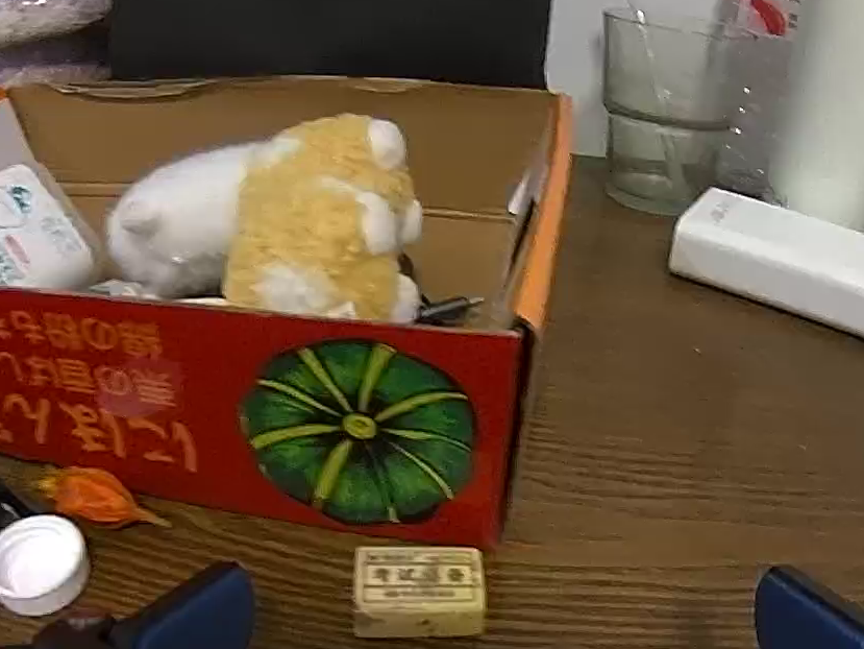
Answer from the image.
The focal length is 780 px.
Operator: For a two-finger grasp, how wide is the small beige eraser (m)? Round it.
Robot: 0.03 m
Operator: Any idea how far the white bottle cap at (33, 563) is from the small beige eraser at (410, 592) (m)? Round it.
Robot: 0.10 m
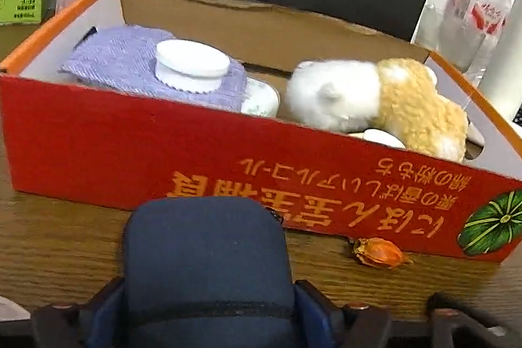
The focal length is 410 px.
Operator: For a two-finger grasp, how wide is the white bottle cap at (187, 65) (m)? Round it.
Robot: 0.04 m
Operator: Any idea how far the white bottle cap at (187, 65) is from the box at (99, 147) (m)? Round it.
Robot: 0.07 m
